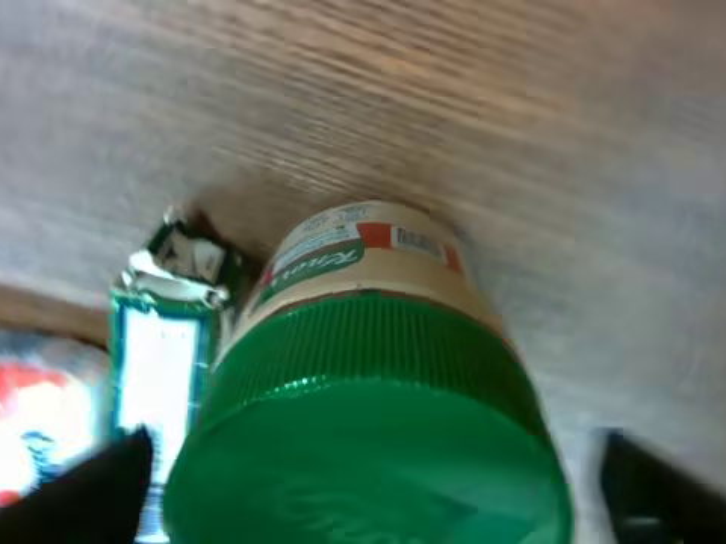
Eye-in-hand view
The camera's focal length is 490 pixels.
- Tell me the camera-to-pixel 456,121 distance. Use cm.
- Approximately 13.3 cm.
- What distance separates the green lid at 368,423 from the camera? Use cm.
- Approximately 6.8 cm.
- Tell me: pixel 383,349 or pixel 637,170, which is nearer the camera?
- Pixel 383,349.
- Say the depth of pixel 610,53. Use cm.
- Approximately 12.4 cm.
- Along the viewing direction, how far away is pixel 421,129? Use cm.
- Approximately 13.4 cm.
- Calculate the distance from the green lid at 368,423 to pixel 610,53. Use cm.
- Approximately 11.5 cm.
